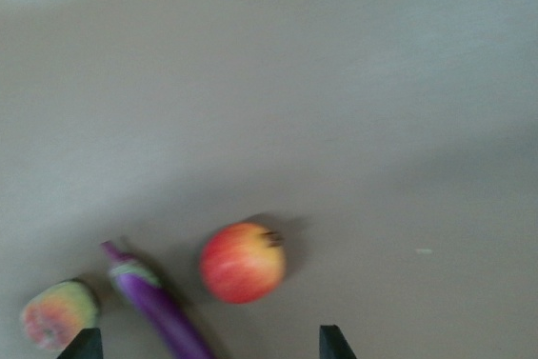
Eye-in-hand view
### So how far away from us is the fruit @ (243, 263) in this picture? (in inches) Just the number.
13.2

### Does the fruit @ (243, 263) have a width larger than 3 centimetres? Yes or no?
yes

